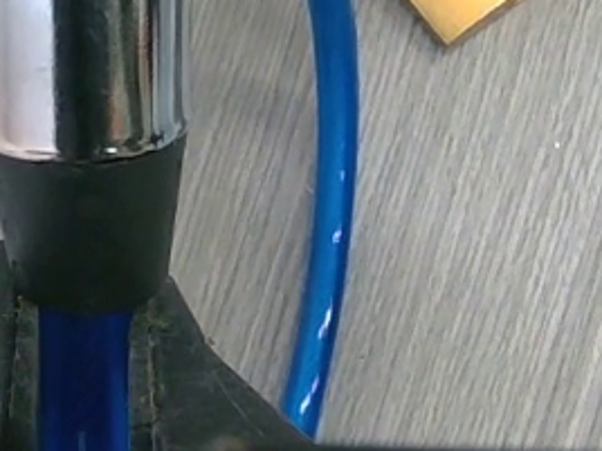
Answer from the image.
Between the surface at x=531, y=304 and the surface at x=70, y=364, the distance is 22 centimetres.
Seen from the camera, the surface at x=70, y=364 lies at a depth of 11 centimetres.
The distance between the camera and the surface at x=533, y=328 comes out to 31 centimetres.
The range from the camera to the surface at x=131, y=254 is 11 centimetres.
